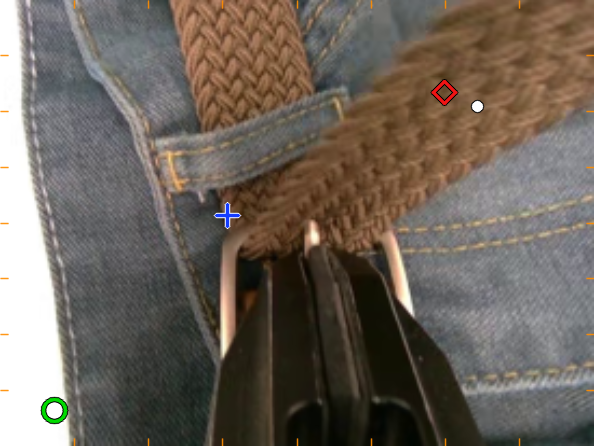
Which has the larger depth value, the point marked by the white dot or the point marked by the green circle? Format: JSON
{"result": "point marked by the green circle"}

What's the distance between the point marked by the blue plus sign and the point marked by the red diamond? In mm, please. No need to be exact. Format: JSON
{"result_mm": 52}

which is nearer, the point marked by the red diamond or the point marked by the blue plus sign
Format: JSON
{"result": "point marked by the red diamond"}

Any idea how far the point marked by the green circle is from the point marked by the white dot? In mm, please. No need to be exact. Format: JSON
{"result_mm": 103}

